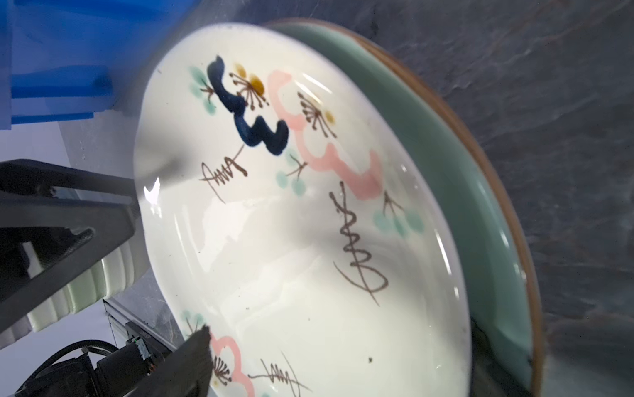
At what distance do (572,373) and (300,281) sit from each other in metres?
0.107

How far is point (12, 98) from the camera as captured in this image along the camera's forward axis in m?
0.240

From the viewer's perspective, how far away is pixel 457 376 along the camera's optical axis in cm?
8.1

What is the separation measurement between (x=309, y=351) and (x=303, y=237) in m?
0.059

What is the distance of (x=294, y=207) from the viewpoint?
129 millimetres

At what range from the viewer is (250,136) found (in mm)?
129

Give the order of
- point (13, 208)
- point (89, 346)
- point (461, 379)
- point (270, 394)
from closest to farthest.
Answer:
point (461, 379) < point (13, 208) < point (270, 394) < point (89, 346)

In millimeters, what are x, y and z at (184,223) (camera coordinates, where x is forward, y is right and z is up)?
(183, -84, -15)

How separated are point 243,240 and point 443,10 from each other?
0.138 metres

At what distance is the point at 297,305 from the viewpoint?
0.481 feet

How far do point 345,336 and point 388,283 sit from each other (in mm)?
42

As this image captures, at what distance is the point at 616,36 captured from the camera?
67 millimetres

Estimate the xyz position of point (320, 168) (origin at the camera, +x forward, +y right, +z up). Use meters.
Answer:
(0.109, 0.002, 0.011)

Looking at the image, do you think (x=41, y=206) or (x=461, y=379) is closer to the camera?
(x=461, y=379)

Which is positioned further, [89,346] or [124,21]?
[89,346]

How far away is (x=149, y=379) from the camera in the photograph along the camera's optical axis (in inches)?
2.86

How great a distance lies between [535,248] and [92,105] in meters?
0.404

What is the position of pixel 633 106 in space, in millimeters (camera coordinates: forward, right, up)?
(68, 83, 22)

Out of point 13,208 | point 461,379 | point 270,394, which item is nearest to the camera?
point 461,379

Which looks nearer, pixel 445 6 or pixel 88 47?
pixel 445 6

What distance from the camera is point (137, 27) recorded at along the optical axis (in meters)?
0.185

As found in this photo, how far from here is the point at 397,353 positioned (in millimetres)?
106

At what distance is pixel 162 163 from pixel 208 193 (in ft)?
0.108
